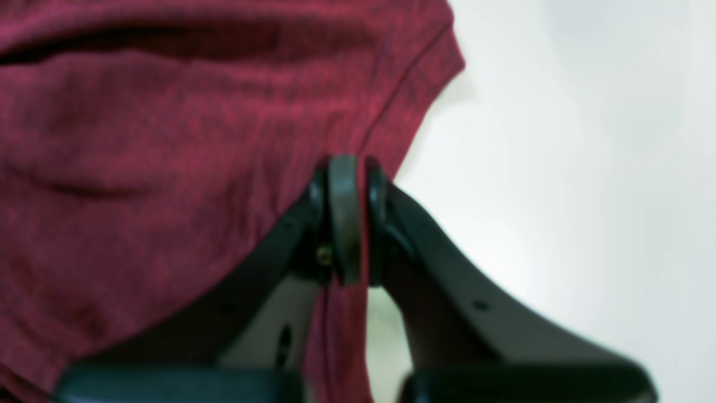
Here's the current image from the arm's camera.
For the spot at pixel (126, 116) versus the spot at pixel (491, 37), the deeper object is the spot at pixel (491, 37).
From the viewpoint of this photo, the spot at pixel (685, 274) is 146 mm away.
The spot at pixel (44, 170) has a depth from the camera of 107 mm.
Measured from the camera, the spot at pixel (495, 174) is 137 mm away.
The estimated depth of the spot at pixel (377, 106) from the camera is 130 mm.
